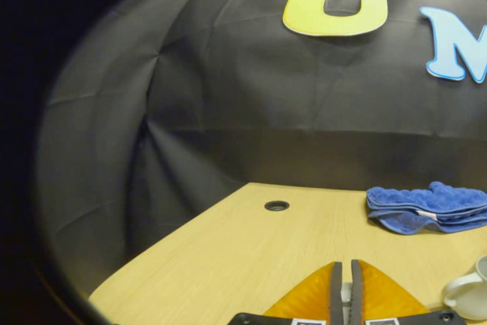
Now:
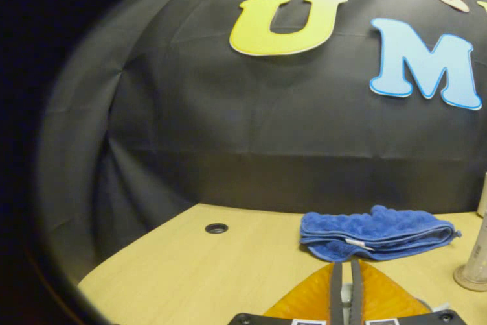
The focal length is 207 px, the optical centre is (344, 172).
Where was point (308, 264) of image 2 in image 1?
[380, 237]
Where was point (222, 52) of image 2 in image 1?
[276, 32]
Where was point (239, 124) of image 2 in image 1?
[299, 101]
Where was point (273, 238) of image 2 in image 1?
[338, 213]
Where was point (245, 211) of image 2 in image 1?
[302, 189]
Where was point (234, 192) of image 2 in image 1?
[292, 169]
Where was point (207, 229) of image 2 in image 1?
[266, 207]
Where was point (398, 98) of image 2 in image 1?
[453, 81]
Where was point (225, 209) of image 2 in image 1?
[280, 187]
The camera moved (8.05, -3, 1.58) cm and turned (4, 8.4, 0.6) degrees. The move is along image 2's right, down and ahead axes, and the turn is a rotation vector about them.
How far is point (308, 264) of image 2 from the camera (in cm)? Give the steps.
Match in image 1: (380, 237)
Lens distortion: too large to triangulate
Depth by eye ~ 33.0 cm
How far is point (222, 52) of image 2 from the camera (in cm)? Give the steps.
Match in image 1: (276, 32)
Lens distortion: too large to triangulate
Depth by eye ~ 40.3 cm
